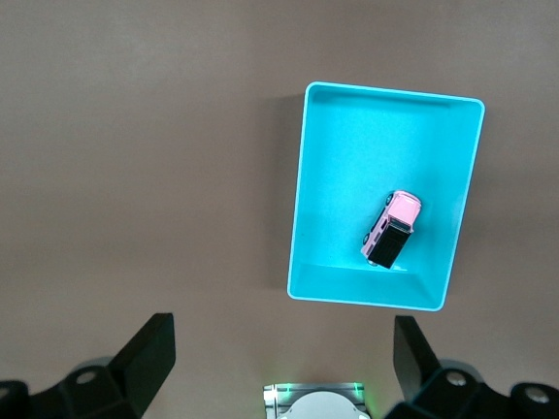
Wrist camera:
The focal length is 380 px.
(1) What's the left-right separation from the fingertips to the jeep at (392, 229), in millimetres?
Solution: right: 140
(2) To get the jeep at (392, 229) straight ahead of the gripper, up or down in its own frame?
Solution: down
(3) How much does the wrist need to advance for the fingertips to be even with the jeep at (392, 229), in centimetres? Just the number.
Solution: 42.1
